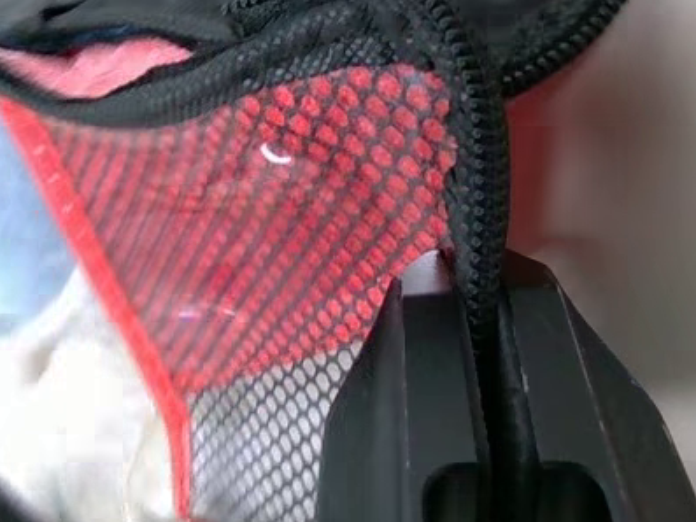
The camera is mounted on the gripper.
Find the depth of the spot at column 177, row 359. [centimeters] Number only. 15
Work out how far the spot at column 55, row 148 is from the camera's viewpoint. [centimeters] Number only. 15
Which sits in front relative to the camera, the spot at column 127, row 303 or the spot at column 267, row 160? spot at column 267, row 160
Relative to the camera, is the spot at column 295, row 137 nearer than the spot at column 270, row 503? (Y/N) Y.
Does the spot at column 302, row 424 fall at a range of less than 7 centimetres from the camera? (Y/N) N.
